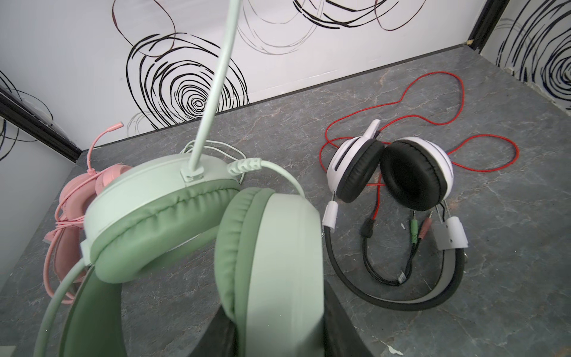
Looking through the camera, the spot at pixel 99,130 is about 61.2 cm away.
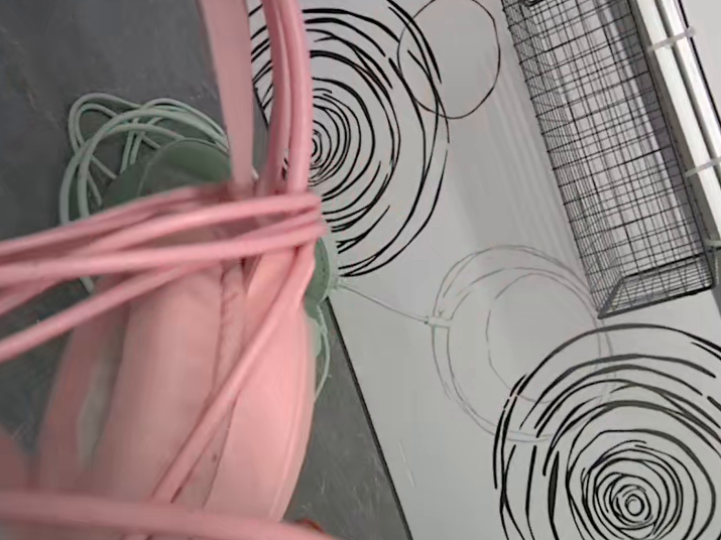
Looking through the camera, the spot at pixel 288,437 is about 14.7 cm away.
